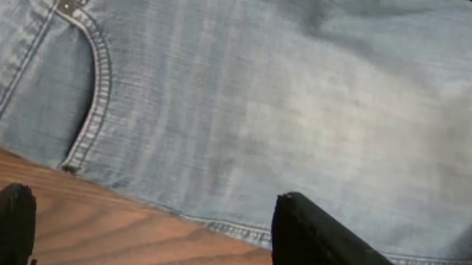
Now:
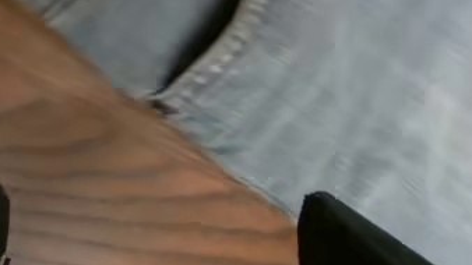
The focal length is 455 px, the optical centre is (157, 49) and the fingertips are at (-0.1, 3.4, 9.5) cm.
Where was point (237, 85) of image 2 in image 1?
[109, 141]
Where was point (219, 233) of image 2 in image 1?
[152, 247]
